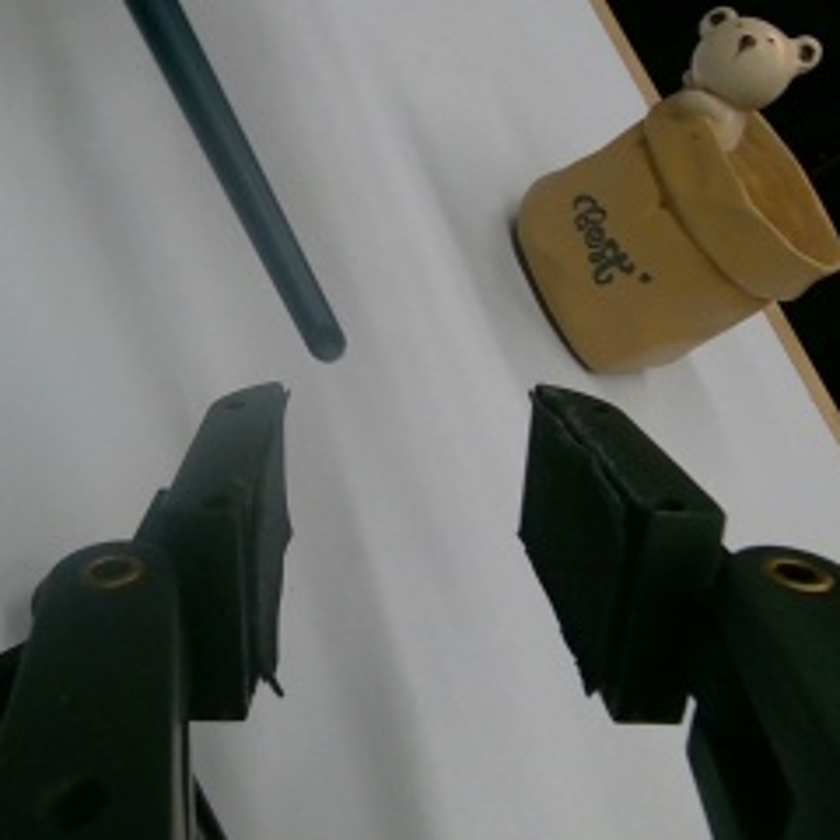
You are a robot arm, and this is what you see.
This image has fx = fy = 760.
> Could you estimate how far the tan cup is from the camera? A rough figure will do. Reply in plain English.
The range from the camera to the tan cup is 23 cm.
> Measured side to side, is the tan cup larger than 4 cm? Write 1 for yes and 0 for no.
1
